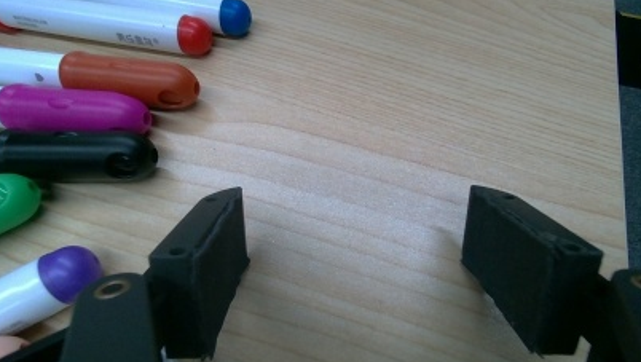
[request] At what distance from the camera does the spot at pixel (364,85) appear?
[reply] Estimated at 14.0 cm.
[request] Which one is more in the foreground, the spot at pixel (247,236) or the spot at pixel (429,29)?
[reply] Closer: the spot at pixel (247,236)
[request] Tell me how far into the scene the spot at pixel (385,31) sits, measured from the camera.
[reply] The camera is 15.6 cm from the spot at pixel (385,31).
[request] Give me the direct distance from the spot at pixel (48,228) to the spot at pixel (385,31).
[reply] My estimate is 15.0 cm.
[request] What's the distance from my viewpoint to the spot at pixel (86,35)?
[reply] The spot at pixel (86,35) sits about 14.6 cm away.
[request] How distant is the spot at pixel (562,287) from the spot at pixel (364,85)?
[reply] Approximately 10.1 cm.
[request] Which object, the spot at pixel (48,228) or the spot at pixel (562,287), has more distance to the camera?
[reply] The spot at pixel (48,228).
